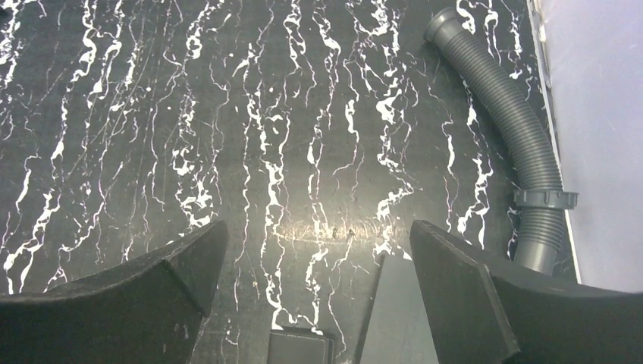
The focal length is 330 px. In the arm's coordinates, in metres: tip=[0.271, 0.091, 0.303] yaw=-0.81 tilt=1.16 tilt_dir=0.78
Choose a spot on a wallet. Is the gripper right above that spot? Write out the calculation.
Wallet: pixel (296, 346)
Going straight down, the gripper lands at: (329, 263)
Error right in the image ~ -0.043 m
Error up in the image ~ -0.099 m
Image right, in the arm's axes = (cos(yaw), sin(yaw)) = (cos(-0.81), sin(-0.81)) = (0.689, -0.724)
Image up, in the arm's axes = (-sin(yaw), cos(yaw)) = (0.724, 0.689)
Move = error right * image right + error up * image up = -0.043 * (0.689, -0.724) + (-0.099) * (0.724, 0.689) = (-0.101, -0.037) m
New position = tip + move = (0.271, 0.091) + (-0.101, -0.037) = (0.170, 0.054) m
Length of the move = sqrt((-0.101)**2 + (-0.037)**2) = 0.108 m
Lined up (within 0.02 m)? 0.108 >= 0.02, so no
